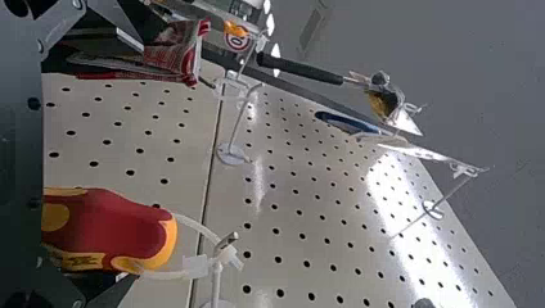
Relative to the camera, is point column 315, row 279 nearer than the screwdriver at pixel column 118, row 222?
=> no
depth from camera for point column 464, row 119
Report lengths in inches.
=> approx. 35 in
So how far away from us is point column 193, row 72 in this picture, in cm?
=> approx. 21 cm
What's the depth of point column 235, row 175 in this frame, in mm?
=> approx. 305 mm
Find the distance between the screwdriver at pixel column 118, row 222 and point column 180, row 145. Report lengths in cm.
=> approx. 20 cm
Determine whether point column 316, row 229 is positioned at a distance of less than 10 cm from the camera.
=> no
